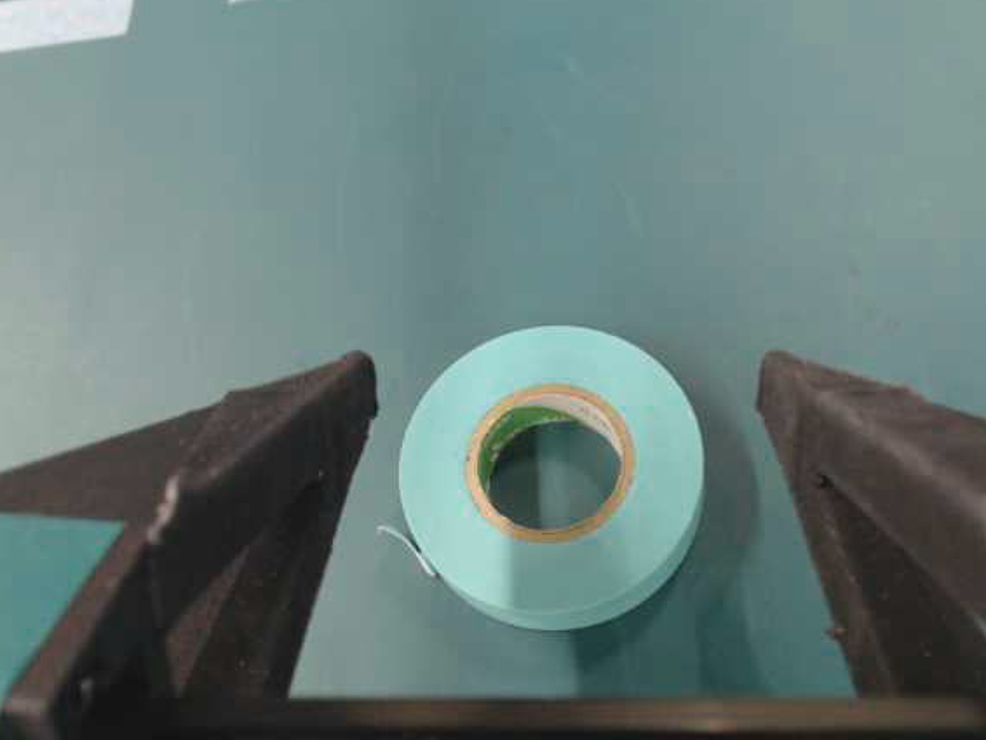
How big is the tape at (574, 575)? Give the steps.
Real size: about 5.2 cm
Edges: (399, 477), (702, 477)
Size in pixels = 702 - 399 = 303 px
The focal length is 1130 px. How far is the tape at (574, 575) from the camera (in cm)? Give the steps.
Depth = focal length * real size / size in pixels = 1130 * 5.2 / 303 = 19.4 cm
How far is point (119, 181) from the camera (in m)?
0.256
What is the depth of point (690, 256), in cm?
22.7
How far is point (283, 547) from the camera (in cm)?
12.8
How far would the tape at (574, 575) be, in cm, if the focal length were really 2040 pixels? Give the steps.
Depth = focal length * real size / size in pixels = 2040 * 5.2 / 303 = 35.0 cm
